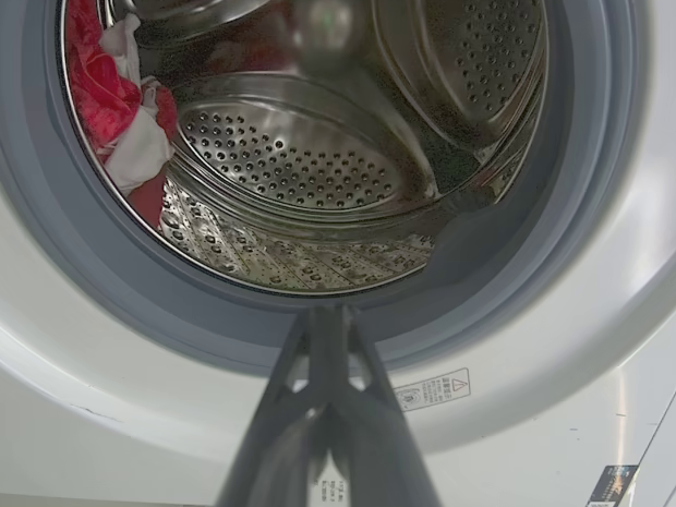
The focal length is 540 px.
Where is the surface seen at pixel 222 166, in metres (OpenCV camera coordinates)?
(-0.160, -0.120, 0.752)

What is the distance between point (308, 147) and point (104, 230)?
1.418ft

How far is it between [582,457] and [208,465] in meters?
0.264

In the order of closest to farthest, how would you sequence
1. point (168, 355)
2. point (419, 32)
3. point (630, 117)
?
point (630, 117)
point (168, 355)
point (419, 32)

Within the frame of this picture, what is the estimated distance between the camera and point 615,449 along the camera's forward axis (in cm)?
35.6

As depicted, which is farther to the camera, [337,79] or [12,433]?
[337,79]

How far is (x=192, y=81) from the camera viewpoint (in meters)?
0.705

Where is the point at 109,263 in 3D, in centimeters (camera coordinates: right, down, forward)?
(-14.1, 0.6, 33.2)

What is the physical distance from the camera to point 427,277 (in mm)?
375

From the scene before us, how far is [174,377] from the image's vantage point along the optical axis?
0.366 meters

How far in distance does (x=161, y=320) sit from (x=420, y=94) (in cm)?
47.1

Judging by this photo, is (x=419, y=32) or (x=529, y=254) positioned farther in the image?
(x=419, y=32)

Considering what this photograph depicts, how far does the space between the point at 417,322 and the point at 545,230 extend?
97 mm

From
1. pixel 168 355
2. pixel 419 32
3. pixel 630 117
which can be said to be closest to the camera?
pixel 630 117

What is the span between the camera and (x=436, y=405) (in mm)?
364

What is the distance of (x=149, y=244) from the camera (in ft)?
1.246

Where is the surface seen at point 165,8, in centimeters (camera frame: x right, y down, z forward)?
(-20.4, -28.9, 64.9)

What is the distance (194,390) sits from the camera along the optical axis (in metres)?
0.370

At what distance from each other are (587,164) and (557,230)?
3.8 cm

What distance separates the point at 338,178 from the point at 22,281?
0.488 m

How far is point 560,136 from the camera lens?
27.7 centimetres

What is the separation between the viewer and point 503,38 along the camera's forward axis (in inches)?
24.54

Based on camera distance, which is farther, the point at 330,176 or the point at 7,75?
the point at 330,176
